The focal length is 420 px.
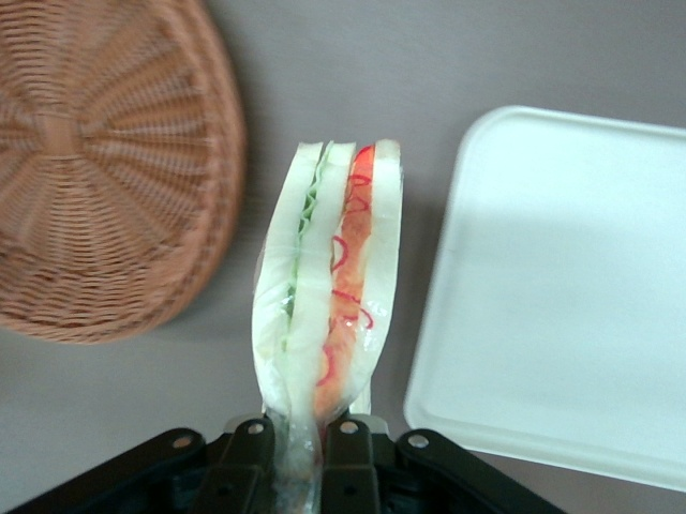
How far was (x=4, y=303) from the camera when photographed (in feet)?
1.018

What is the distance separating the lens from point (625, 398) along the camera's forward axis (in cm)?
32.2

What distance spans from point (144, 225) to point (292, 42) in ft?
0.558

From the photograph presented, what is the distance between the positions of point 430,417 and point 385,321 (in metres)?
0.253

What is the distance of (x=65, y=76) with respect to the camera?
28.8cm

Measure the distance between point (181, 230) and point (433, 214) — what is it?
0.185 m

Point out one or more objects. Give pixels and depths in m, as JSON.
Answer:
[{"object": "sandwich", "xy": [330, 288], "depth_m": 0.130}, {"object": "basket", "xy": [101, 172], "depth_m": 0.305}, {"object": "tray", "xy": [557, 290], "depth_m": 0.303}]

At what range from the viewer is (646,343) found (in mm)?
307

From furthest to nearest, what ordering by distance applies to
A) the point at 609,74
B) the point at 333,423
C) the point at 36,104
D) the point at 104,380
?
1. the point at 104,380
2. the point at 36,104
3. the point at 609,74
4. the point at 333,423

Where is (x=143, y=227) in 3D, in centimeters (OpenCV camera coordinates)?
(-15.3, -2.7, 31.3)

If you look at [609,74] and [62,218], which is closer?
[609,74]

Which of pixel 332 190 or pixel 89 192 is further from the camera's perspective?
pixel 89 192

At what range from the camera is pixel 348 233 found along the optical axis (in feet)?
0.456

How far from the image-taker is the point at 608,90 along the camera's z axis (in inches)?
10.29

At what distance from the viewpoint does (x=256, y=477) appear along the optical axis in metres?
0.090

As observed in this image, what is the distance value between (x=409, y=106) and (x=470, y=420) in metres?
0.253

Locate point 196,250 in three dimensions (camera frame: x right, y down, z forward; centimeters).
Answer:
(-9.9, -0.8, 27.6)

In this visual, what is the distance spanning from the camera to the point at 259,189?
0.305 meters
